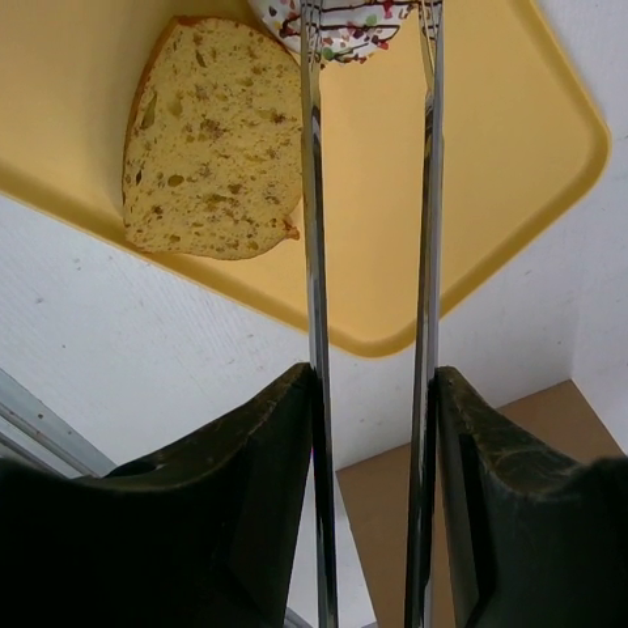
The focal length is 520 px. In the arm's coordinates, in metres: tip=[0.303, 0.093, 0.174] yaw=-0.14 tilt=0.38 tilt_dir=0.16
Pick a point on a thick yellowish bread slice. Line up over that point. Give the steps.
Thick yellowish bread slice: pixel (213, 138)
Where the gripper would land: (280, 165)
Offset right in the image ≈ -0.026 m
Offset up in the image ≈ 0.019 m
Image right, in the arm's axes = (cos(yaw), sin(yaw)) = (cos(-0.14), sin(-0.14)) = (0.990, -0.140)
Image up, in the arm's axes = (-sin(yaw), cos(yaw)) = (0.140, 0.990)
Move = offset right × image right + offset up × image up = -0.026 × (0.990, -0.140) + 0.019 × (0.140, 0.990) = (-0.023, 0.022) m
New position = tip + move = (0.303, 0.093) + (-0.023, 0.022) = (0.280, 0.115) m
Length of the move = √((-0.023)² + 0.022²) = 0.032 m
Lined up before moving (within 0.02 m)? 0.032 ≥ 0.02, so no
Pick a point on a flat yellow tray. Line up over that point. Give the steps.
Flat yellow tray: pixel (508, 157)
Where the gripper would land: (280, 165)
Offset right in the image ≈ 0.139 m
Offset up in the image ≈ -0.032 m
Image right, in the arm's axes = (cos(yaw), sin(yaw)) = (cos(-0.14), sin(-0.14)) = (0.990, -0.140)
Image up, in the arm's axes = (-sin(yaw), cos(yaw)) = (0.140, 0.990)
Move = offset right × image right + offset up × image up = 0.139 × (0.990, -0.140) + (-0.032) × (0.140, 0.990) = (0.133, -0.051) m
New position = tip + move = (0.303, 0.093) + (0.133, -0.051) = (0.436, 0.042) m
Length of the move = √(0.133² + (-0.051)²) = 0.142 m
Lined up before moving (within 0.02 m)? 0.142 ≥ 0.02, so no
